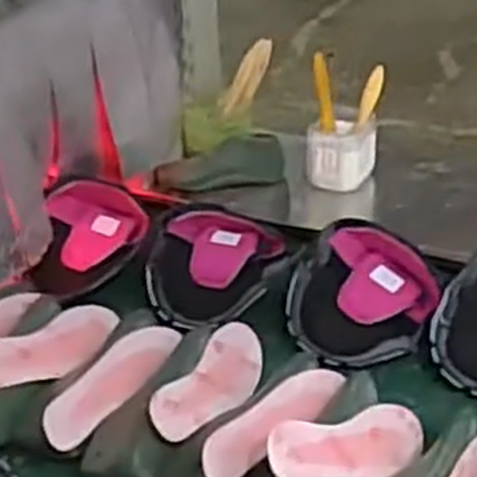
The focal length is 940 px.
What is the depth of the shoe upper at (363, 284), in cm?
104.5
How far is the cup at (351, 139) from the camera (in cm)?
125.5
